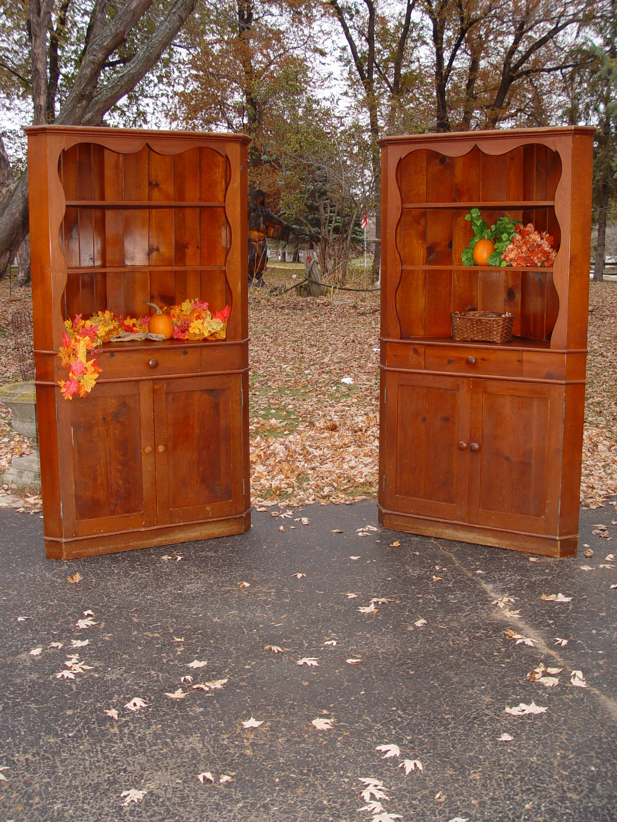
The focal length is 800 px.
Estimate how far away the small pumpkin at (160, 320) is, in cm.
529.7
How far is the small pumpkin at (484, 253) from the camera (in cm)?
525.0
